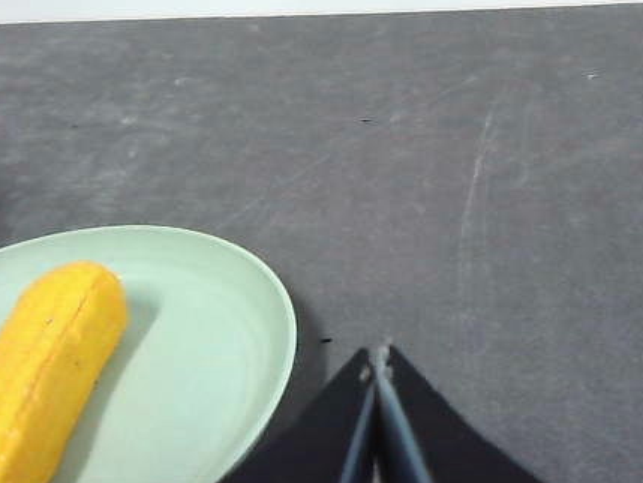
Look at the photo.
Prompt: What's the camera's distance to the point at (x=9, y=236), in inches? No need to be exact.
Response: 16

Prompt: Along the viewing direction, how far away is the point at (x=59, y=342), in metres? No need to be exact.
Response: 0.27

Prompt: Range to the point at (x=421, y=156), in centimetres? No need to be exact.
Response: 45

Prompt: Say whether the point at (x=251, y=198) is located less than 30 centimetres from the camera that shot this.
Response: No

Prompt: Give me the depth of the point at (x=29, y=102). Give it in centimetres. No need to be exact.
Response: 59

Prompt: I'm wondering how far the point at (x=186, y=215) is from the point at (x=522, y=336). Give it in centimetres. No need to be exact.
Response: 22

